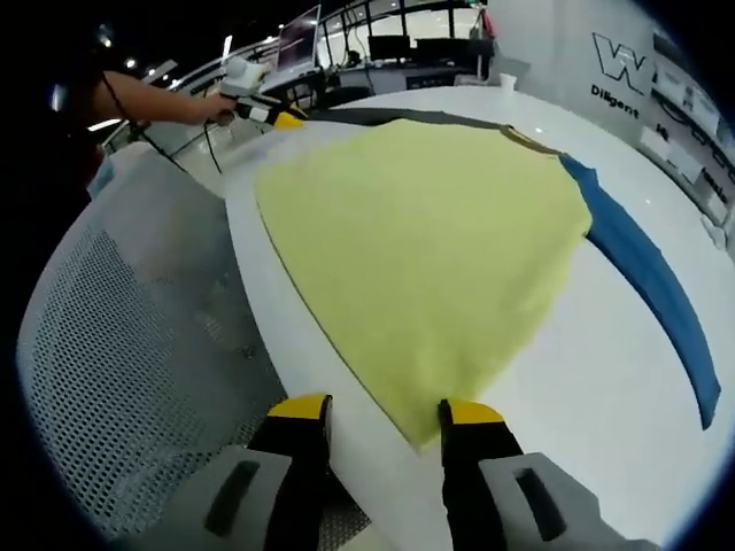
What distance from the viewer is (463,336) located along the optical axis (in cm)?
13.9

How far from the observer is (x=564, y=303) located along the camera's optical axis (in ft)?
0.467

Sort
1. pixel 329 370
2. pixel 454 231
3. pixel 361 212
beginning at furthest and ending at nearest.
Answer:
pixel 361 212
pixel 454 231
pixel 329 370

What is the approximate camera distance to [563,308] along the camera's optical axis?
0.462ft

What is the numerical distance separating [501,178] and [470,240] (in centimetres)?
11.8

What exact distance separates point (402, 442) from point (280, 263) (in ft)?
0.540

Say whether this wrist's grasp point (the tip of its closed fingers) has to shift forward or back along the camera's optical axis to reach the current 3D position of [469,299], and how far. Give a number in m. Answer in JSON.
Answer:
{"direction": "forward", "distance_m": 0.026}

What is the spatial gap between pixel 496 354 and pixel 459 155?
0.254m

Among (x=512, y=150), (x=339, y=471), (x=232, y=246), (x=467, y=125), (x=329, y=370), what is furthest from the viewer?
(x=467, y=125)

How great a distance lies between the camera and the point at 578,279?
15.2 centimetres

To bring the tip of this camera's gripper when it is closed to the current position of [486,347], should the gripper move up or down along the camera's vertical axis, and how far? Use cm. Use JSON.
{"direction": "up", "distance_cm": 1.9}

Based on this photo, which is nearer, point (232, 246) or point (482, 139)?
point (232, 246)

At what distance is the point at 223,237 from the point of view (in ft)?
0.803

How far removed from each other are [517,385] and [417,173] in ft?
0.748

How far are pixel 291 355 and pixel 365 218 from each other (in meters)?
0.131

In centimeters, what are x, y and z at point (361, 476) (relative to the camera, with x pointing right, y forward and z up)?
(-1.1, 10.0, -10.1)

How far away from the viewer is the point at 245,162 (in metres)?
0.369

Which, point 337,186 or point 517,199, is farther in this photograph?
point 337,186

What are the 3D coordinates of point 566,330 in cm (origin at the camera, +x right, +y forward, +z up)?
(12.9, 13.1, -3.0)

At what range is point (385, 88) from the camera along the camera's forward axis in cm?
176.3

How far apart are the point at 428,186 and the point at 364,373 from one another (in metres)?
0.190

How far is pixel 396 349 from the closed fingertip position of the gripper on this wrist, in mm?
22

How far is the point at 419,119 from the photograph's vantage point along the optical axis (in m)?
0.373

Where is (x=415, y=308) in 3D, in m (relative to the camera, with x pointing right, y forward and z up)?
(0.022, 0.155, -0.014)

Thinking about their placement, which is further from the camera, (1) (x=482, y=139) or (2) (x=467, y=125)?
(2) (x=467, y=125)

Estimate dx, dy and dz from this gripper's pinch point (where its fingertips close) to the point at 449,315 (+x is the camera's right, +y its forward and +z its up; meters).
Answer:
(0.032, 0.021, 0.038)

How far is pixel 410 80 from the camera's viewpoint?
156.4 centimetres
